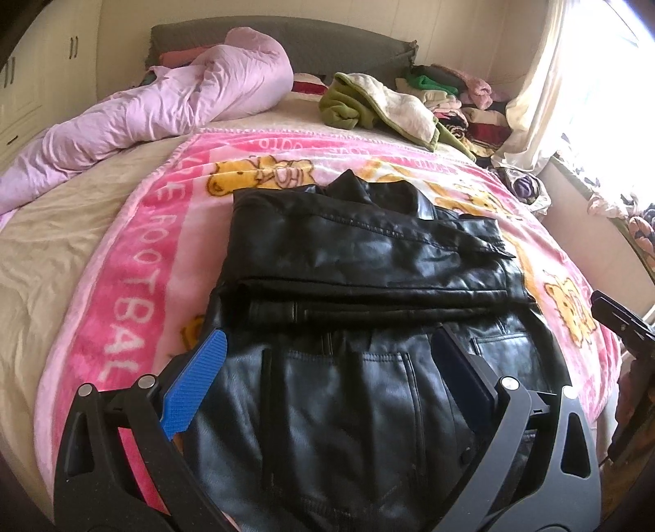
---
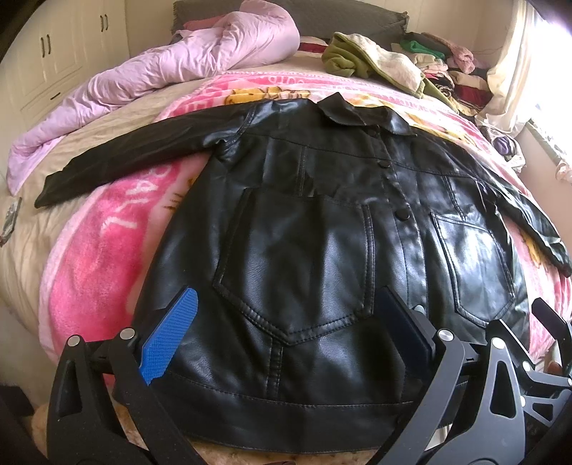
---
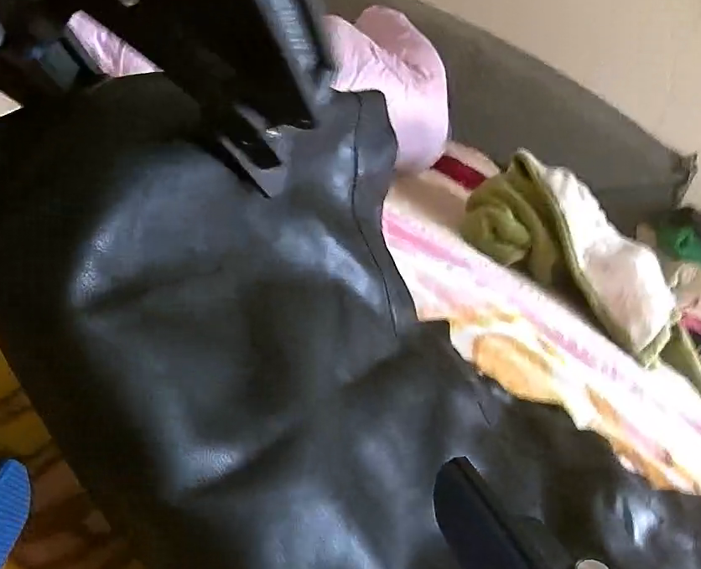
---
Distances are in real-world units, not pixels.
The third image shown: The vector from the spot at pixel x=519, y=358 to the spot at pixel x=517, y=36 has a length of 199.1 cm.
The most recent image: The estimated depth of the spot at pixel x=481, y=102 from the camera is 194.1 cm.
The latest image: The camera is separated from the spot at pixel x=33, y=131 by 11.9 cm.
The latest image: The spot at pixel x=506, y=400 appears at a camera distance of 30.8 cm.
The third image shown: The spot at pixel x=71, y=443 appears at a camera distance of 10.8 cm.
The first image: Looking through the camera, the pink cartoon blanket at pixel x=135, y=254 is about 25.1 cm away.
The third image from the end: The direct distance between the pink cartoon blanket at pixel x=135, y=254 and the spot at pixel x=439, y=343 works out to 33.1 cm.
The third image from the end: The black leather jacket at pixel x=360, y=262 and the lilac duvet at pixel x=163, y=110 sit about 69.3 cm from each other.
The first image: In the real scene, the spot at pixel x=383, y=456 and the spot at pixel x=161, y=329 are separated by 22.9 cm, point to point.
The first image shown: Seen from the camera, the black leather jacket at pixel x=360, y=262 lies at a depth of 27.2 cm.
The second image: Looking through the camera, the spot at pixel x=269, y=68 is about 75.8 cm away.
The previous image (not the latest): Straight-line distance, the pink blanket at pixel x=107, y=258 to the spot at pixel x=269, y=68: 92.5 cm.
